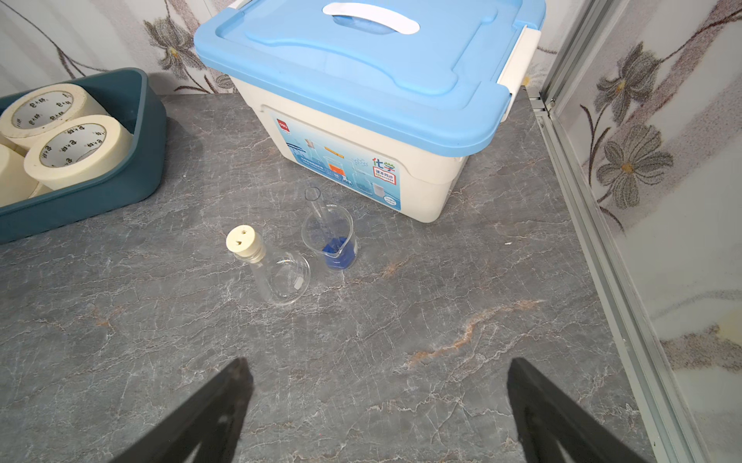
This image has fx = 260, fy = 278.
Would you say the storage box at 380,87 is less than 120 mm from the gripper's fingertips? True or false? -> false
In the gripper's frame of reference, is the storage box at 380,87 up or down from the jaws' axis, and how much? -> 86 mm up
